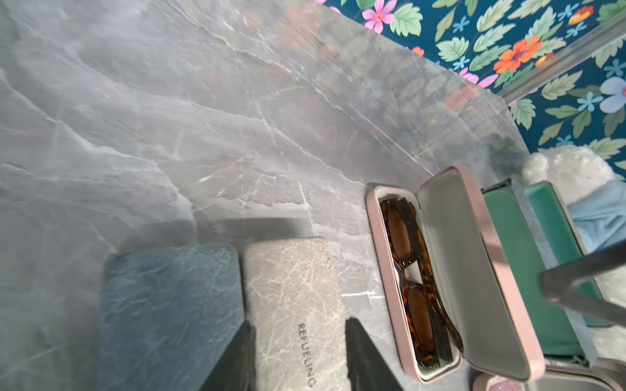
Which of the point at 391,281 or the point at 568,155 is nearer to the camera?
the point at 391,281

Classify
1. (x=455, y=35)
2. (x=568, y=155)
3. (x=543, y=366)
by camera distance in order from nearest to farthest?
(x=543, y=366), (x=568, y=155), (x=455, y=35)

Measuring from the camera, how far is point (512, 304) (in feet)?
0.601

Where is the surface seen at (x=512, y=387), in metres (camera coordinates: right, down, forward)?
(0.204, 0.182, 0.251)

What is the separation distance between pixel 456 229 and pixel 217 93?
243mm

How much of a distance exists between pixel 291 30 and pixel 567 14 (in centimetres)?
60.2

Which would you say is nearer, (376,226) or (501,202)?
(376,226)

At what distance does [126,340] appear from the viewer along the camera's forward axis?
107mm

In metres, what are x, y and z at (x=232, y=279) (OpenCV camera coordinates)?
(-0.045, 0.044, 0.136)

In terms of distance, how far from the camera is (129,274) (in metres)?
0.115

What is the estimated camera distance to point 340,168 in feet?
0.851

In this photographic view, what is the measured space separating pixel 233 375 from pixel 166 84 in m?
0.211

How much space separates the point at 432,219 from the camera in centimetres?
23.9

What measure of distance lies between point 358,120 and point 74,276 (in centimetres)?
28.7

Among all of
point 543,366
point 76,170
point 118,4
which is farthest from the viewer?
point 118,4

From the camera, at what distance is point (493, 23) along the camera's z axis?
0.488 metres

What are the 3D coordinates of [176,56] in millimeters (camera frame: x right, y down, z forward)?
(-122, -116, 211)

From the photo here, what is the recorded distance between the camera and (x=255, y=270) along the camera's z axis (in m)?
0.142

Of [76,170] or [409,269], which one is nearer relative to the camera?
[76,170]

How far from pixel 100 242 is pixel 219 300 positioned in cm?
8.2

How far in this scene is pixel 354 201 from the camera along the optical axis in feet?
0.825

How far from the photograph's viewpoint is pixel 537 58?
1.941ft

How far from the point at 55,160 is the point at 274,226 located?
0.474 ft
